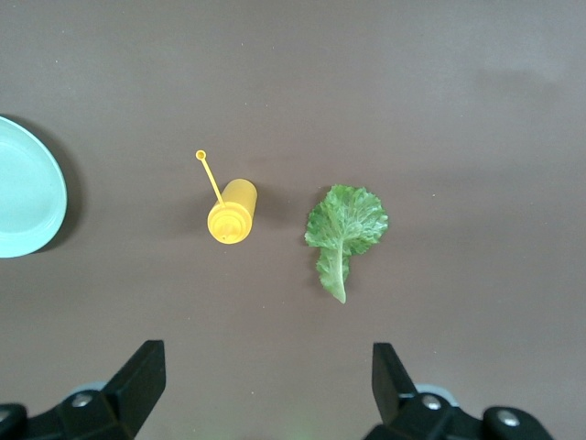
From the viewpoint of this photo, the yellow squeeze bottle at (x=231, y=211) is 14.5 inches away.
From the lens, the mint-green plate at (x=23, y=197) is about 19.3 inches away.
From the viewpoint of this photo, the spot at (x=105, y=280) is 21.3 inches away.
